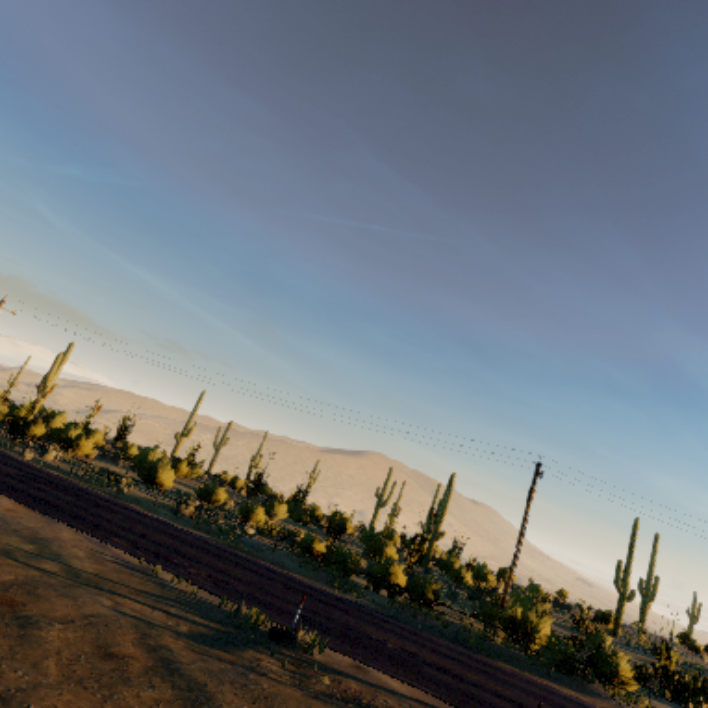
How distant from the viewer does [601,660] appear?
2510cm

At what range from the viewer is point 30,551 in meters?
17.6

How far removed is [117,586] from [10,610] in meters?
3.97

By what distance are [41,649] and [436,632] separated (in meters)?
18.1

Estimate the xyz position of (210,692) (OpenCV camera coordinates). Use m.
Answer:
(-2.48, 6.06, 12.35)

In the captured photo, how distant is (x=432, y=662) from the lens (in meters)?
20.1

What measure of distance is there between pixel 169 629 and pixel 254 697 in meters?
3.22

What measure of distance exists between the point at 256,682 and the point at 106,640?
309 centimetres

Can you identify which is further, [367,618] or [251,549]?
[251,549]

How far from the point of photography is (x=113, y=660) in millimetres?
12421

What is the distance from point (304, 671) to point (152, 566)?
23.7ft

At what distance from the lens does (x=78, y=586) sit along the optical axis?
1603cm

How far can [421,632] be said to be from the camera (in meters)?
24.7

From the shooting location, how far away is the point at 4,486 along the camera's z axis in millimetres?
24910

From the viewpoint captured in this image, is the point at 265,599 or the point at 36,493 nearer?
the point at 265,599

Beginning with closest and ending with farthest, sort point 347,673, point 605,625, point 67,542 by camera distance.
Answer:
point 347,673, point 67,542, point 605,625

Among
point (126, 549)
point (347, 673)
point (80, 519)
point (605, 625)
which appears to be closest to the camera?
point (347, 673)

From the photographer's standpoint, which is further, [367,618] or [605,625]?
[605,625]

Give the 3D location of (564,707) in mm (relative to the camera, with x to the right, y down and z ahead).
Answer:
(6924, 11098, 20262)

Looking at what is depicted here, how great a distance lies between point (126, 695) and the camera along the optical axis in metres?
11.2

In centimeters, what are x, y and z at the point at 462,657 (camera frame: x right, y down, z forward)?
(409, 1056, 2267)

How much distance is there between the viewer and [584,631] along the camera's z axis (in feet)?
162

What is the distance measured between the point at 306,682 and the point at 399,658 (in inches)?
208
